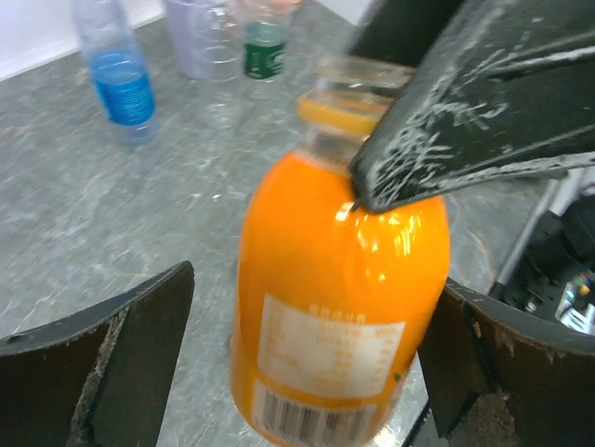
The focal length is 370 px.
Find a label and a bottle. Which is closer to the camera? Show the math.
Label: at (323, 358), depth: about 9.4 cm
Bottle: at (118, 74), depth: about 39.9 cm
Comparison: 9.4 < 39.9
Answer: label
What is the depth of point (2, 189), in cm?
43.2
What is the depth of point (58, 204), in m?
0.435
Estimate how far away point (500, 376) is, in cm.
7.9
